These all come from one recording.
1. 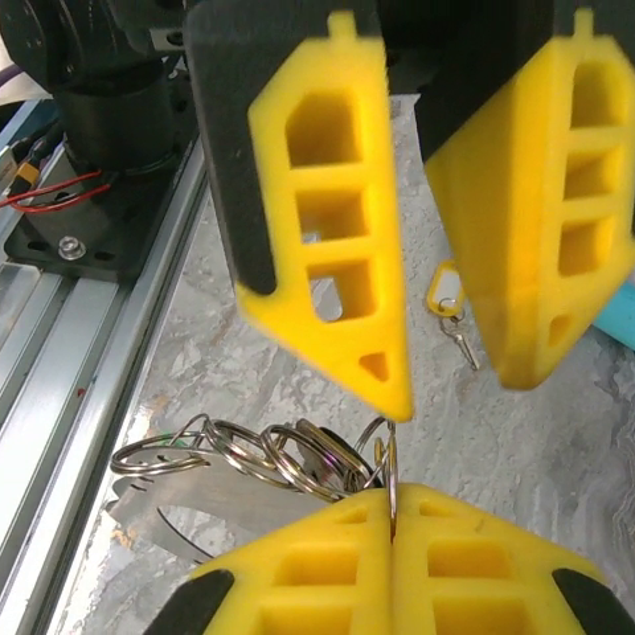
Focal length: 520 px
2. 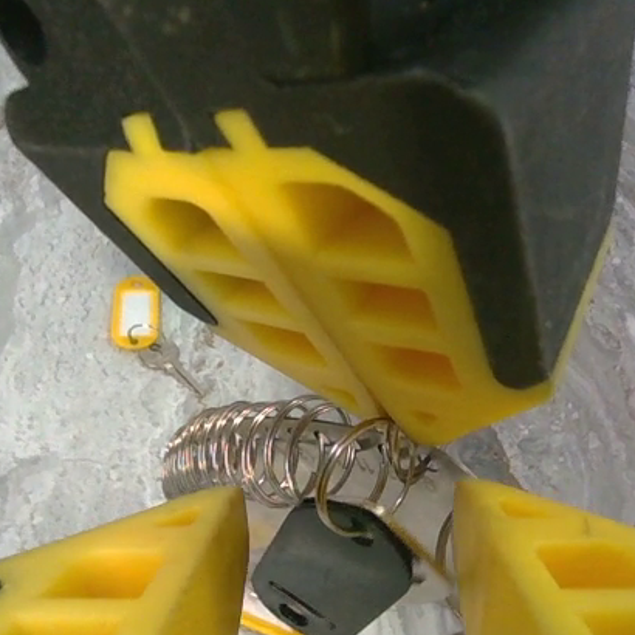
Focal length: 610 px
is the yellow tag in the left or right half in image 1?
right
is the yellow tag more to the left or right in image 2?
left
